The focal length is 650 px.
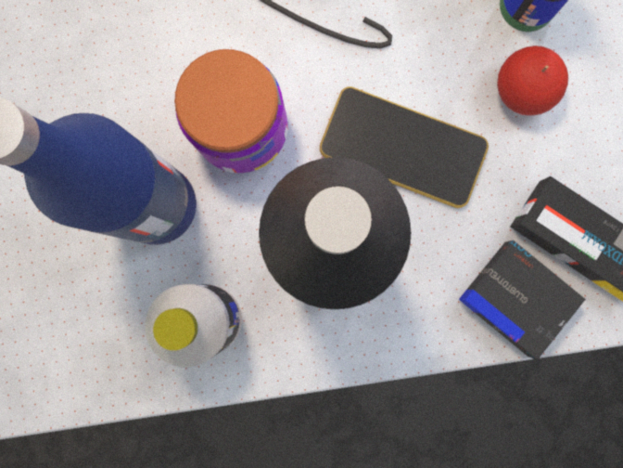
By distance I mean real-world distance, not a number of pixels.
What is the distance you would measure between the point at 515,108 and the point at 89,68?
401 mm

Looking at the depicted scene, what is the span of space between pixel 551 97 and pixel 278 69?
0.250 m

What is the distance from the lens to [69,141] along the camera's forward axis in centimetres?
36.4

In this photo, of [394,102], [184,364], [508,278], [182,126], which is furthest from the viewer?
[394,102]

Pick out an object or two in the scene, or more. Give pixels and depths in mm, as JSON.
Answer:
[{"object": "jar", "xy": [232, 110], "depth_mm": 517}, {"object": "box", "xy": [522, 299], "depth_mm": 567}, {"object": "bottle", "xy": [192, 323], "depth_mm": 466}]

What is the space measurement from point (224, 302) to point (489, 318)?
231mm

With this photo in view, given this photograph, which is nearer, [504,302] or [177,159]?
[504,302]

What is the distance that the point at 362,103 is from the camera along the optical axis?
0.604 meters

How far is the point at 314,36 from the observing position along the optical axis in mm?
618

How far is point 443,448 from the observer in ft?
4.430

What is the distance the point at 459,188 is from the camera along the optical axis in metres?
0.597

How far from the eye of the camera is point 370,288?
1.166ft

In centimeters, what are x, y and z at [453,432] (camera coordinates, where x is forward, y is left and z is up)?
(135.2, -30.0, -41.7)

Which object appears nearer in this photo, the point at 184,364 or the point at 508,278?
the point at 184,364

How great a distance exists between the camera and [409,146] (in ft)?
1.970

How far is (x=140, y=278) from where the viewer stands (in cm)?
60.4

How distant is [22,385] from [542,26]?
0.590m

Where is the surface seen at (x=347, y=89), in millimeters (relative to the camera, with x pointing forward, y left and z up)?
(606, -34, 135)
